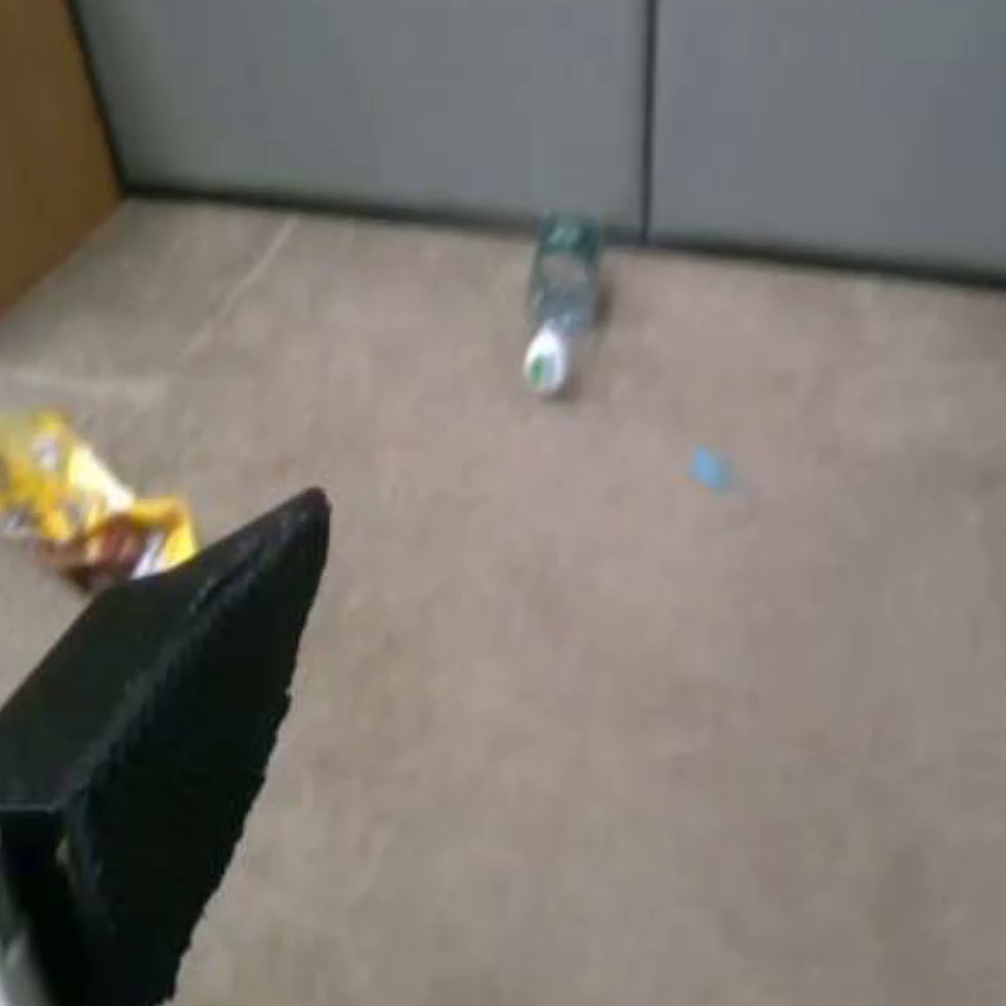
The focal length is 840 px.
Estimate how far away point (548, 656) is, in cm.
51.3
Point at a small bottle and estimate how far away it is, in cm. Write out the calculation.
Location: (563, 305)
Edge pixels: (529, 304), (600, 310)
Size in the image = sqrt((600 - 529)^2 + (310 - 304)^2) = 71 px
Actual size: about 6.6 cm
Depth = focal length * actual size / size in the image = 840 * 6.6 / 71 = 78.1 cm
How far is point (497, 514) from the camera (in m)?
0.594
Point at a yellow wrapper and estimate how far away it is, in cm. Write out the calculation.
Location: (73, 498)
Edge pixels: (39, 548), (102, 459)
Size in the image = sqrt((102 - 39)^2 + (548 - 459)^2) = 109 px
Actual size: about 7.3 cm
Depth = focal length * actual size / size in the image = 840 * 7.3 / 109 = 56.3 cm
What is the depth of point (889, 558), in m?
0.572
